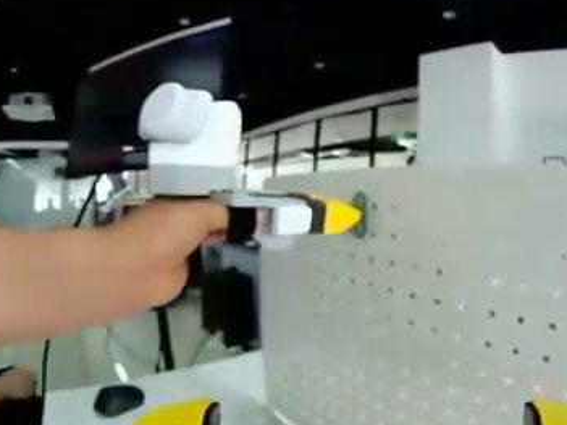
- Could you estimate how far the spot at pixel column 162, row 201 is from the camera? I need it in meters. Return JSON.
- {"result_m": 0.231}
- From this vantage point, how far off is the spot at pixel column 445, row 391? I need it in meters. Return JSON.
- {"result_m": 0.243}
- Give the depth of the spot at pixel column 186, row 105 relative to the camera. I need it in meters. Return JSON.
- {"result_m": 0.210}
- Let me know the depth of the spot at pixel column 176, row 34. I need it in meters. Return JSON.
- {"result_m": 0.767}
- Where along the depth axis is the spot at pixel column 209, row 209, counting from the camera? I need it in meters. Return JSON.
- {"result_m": 0.232}
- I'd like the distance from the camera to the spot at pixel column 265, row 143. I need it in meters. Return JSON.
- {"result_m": 5.593}
